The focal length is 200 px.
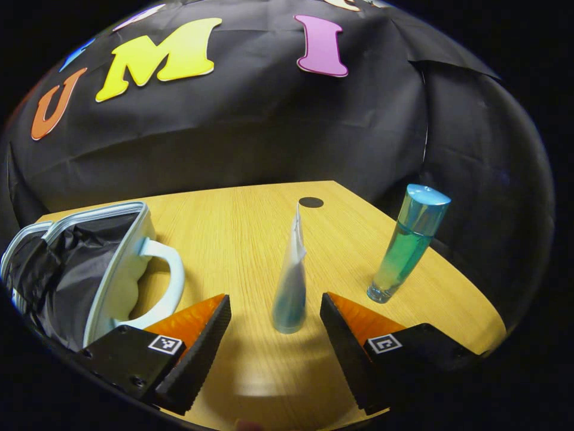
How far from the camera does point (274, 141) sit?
1.448 ft

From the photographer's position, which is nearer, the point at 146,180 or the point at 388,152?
the point at 146,180

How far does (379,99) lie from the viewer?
42.3cm

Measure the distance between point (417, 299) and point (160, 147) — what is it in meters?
0.591

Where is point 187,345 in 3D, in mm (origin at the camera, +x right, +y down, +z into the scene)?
(-49, 74, 63)

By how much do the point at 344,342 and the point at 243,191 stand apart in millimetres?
417

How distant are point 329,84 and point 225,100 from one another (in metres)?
0.276

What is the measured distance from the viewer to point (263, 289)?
0.642ft

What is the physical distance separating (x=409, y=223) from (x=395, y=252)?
3.7 centimetres

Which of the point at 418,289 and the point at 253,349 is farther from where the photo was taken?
the point at 418,289

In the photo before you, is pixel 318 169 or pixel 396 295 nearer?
pixel 396 295

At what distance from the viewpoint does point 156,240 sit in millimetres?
263

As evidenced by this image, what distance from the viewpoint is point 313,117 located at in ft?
1.401

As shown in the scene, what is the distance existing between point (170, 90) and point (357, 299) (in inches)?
22.95

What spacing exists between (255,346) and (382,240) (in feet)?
0.831

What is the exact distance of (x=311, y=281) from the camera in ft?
0.688

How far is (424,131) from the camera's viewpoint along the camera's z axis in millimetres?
486

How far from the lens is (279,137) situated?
438 mm

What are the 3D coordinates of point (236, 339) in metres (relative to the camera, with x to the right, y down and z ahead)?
(-0.045, 0.129, 0.134)

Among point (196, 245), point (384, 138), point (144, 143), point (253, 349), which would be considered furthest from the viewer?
point (384, 138)

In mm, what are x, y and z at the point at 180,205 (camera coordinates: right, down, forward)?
(-237, -26, 378)

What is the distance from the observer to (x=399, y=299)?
17.5cm

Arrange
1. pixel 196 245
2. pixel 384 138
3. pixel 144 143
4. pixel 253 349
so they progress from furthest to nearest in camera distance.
pixel 384 138 → pixel 144 143 → pixel 196 245 → pixel 253 349
